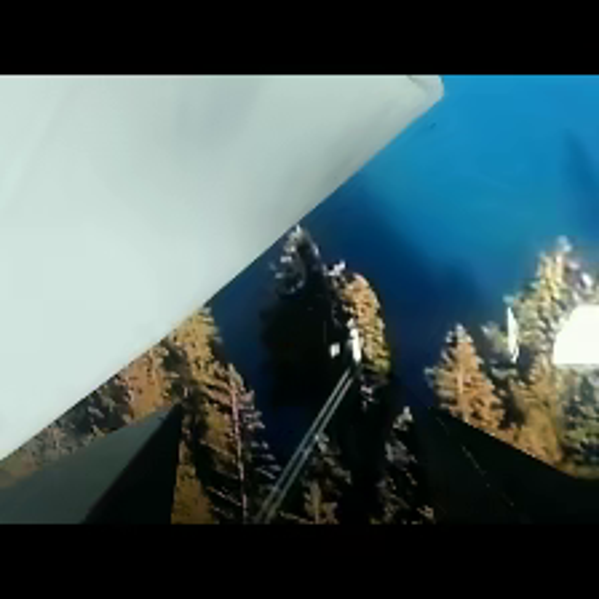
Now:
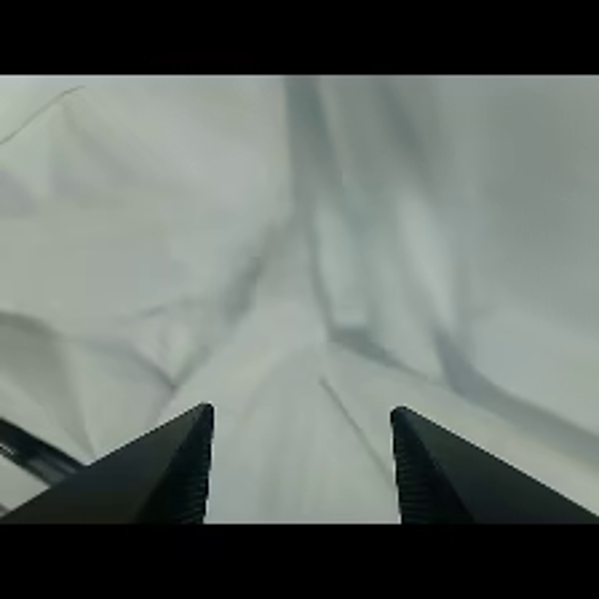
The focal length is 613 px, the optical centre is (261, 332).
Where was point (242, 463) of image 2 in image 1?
out of view
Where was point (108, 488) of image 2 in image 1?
on the gripper
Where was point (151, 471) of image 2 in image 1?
on the gripper
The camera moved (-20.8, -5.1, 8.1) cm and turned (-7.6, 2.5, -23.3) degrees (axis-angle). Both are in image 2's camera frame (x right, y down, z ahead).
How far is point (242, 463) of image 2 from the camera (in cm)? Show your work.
Match in image 1: out of view, so can't triangulate
Depth: about 30.4 cm
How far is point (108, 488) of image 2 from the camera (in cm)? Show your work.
Match in image 1: it moves with the camera, so can't triangulate
Depth: about 11.6 cm
